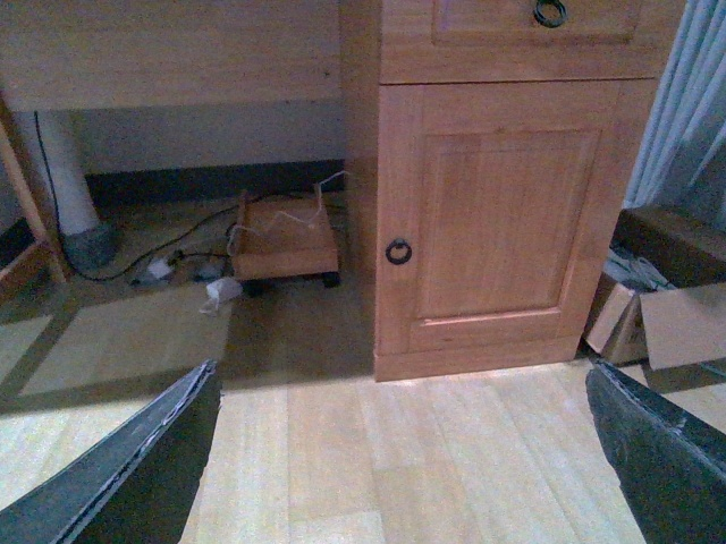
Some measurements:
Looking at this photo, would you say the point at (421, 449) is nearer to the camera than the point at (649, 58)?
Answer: no
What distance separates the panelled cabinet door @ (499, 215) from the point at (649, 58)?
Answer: About 28.5 cm.
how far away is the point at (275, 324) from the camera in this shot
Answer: Roughly 105.0 cm.
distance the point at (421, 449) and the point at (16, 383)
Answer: They're about 80.1 cm apart.
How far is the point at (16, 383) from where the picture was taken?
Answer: Its depth is about 88.8 cm.
